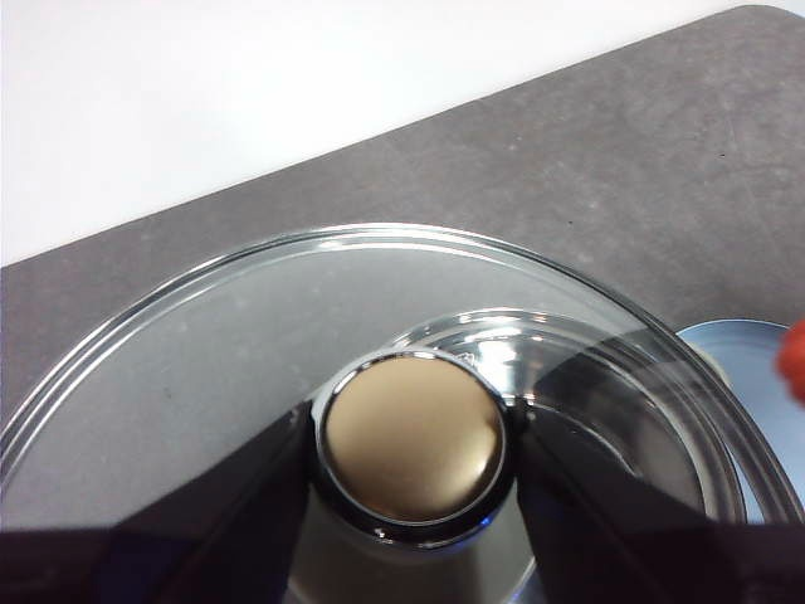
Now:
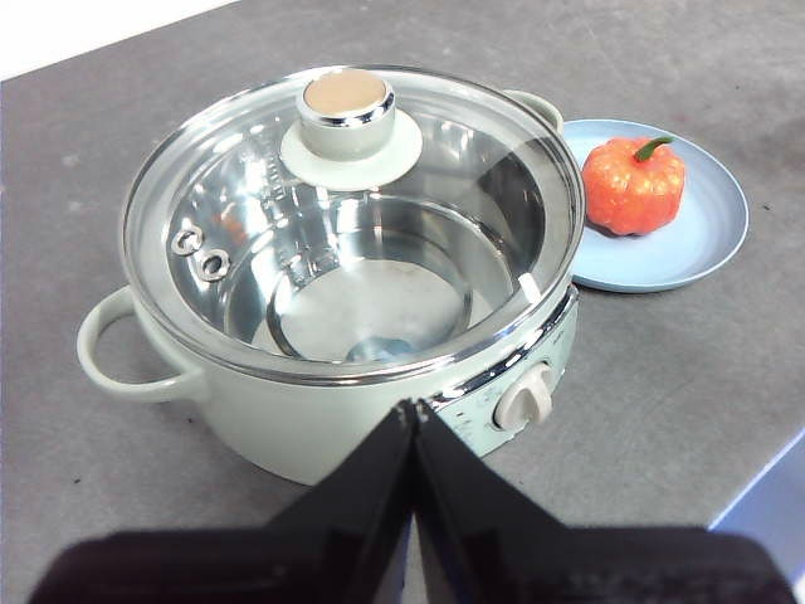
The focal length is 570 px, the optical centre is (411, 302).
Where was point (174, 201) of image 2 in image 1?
hidden
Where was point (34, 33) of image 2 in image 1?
[215, 162]
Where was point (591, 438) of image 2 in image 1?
out of view
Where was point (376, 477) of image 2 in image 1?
on the gripper
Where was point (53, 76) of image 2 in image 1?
[228, 201]
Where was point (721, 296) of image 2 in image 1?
out of view
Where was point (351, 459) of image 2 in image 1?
on the gripper
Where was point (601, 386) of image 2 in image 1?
out of view
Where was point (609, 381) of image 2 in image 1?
out of view
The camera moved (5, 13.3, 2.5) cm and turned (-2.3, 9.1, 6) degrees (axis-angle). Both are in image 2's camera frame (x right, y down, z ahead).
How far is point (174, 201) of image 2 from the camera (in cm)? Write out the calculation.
Match in image 1: hidden, so can't triangulate
Estimated depth ≈ 31.9 cm
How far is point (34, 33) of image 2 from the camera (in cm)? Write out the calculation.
Match in image 1: (215, 162)
Lens distortion: small
Without the rotation = (215, 162) rotated by (2.3, -9.1, -6) degrees = (88, 154)
Parallax in y = 154 - 33 = 121 px
Pixels from centre = 154 - 302 = -148 px
Depth = (focal length · move down - pixels from centre · move ahead) / parallax = (570 · 13.3 - (-148) · 2.5) / 121 = (7581 - (-370)) / 121 = 7951 / 121 = 65.7 cm
